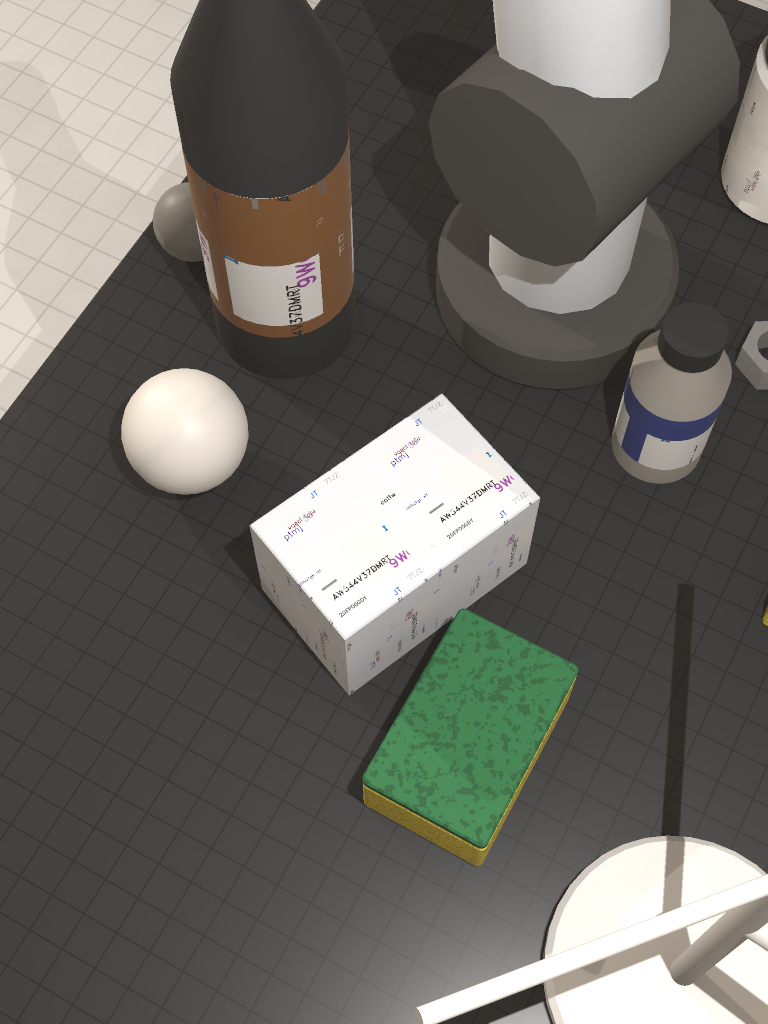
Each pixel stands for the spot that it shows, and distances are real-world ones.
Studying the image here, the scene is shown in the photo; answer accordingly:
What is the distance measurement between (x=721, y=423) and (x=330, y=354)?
0.687 ft

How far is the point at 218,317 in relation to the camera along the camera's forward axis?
0.748 metres

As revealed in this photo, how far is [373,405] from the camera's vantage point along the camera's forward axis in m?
0.759

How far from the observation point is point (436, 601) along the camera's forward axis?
0.666m

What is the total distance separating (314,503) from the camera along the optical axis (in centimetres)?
65.0

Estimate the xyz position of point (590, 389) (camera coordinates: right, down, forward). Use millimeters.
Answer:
(110, -65, 763)

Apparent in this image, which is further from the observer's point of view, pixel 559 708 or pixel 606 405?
pixel 606 405

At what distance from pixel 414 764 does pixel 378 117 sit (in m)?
0.407

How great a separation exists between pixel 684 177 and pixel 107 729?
44.9 cm

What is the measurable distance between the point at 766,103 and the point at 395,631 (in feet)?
1.107

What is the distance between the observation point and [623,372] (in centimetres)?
76.8

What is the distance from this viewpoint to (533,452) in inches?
29.37

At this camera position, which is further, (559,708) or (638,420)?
(638,420)

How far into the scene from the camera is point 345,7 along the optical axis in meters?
0.887

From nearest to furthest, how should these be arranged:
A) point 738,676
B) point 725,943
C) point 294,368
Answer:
point 725,943 < point 738,676 < point 294,368

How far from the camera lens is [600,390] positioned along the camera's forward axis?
0.763m

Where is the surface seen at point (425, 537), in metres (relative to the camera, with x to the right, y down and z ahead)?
(0.019, 0.011, 0.642)
